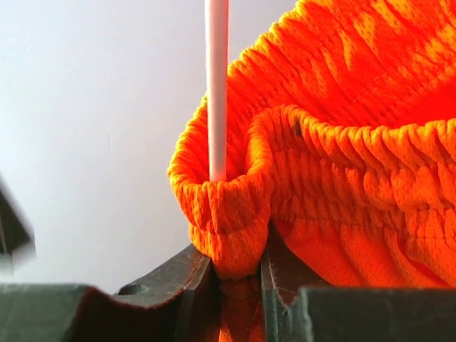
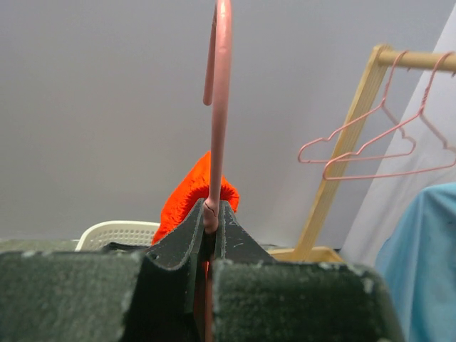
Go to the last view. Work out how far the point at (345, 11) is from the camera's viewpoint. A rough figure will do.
637 mm.
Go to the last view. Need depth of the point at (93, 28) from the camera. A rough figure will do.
519 mm.
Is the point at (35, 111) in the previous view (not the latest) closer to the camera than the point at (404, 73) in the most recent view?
Yep.
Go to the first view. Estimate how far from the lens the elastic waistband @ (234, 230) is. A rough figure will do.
100 mm.
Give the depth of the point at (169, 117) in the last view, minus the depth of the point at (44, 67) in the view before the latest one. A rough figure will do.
94 mm.
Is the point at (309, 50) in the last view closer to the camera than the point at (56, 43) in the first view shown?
Nope.
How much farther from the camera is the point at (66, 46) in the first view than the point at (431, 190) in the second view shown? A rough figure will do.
243 mm.
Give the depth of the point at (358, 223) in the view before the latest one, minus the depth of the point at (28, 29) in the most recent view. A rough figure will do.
-351 mm.
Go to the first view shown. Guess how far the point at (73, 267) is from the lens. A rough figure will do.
511 mm.
